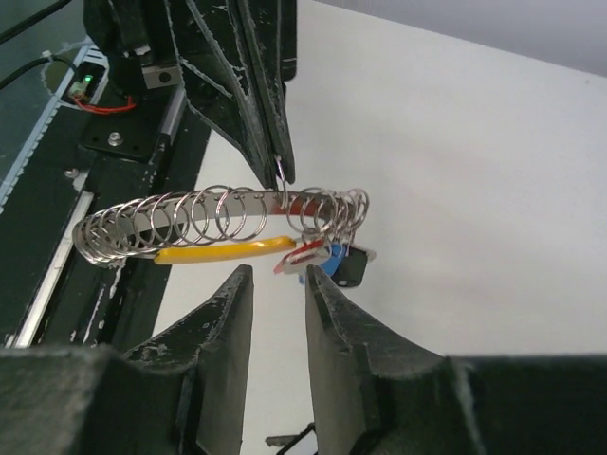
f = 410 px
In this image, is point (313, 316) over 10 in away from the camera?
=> Nope.
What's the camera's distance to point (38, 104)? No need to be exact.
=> Around 16 in.
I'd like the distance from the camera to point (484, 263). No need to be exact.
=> Around 17 in.
